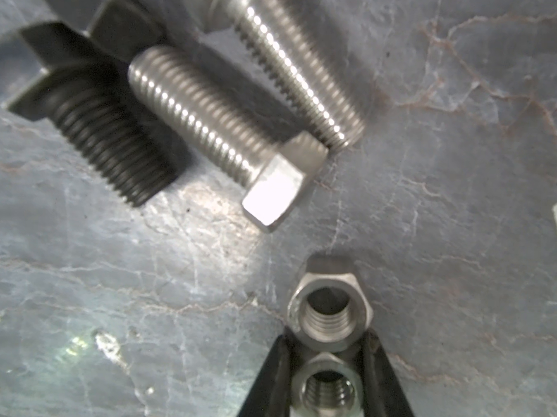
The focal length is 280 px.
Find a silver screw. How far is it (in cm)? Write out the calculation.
Position in the image: (273, 169)
Endpoints: (129, 67), (300, 192)
Apparent size = √((300 - 129)² + (192 - 67)²) = 212 px
Real size ≈ 4.8 cm
Depth = focal length · real size / apparent size = 280 · 4.8 / 212 = 6.3 cm
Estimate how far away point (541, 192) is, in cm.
8.5
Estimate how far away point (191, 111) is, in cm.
6.5
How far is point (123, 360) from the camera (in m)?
0.098
